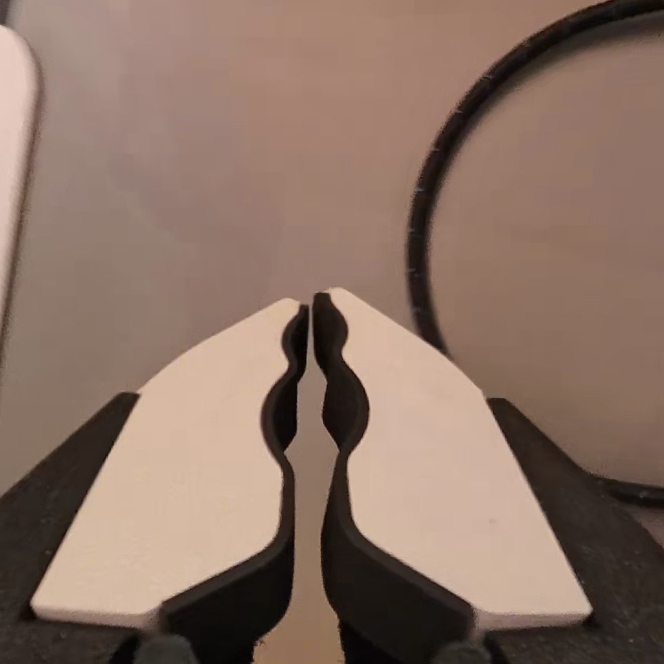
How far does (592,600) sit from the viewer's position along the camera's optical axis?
0.215 feet

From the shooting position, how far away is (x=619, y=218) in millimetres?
193

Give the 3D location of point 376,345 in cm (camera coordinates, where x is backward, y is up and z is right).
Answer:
(-10.8, -0.3, 0.8)

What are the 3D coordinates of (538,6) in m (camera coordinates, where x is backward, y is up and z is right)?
(-0.198, 0.110, 0.069)

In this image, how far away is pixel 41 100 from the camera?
0.265m

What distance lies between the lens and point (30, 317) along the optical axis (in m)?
0.274

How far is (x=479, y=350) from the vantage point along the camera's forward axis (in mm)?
209

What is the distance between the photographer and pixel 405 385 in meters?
0.098

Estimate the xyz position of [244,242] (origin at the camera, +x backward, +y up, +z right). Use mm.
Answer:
(-237, 37, -37)

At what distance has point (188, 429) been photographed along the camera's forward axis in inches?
3.44

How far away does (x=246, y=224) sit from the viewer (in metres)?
0.236

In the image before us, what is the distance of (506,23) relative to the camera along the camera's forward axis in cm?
20.1
